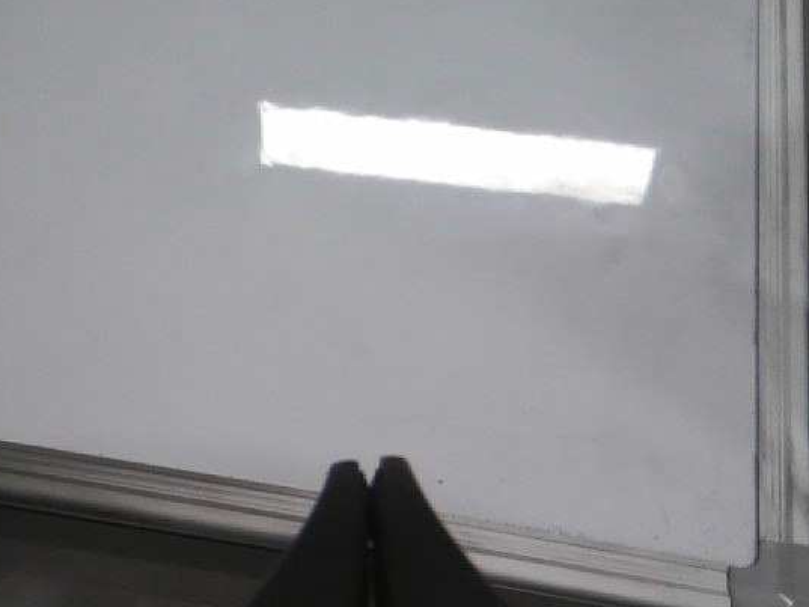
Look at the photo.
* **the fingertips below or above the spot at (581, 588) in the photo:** above
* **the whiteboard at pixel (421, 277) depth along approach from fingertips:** 18.7 centimeters
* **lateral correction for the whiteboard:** right
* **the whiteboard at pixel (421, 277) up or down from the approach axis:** down
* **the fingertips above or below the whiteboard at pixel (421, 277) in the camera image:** below
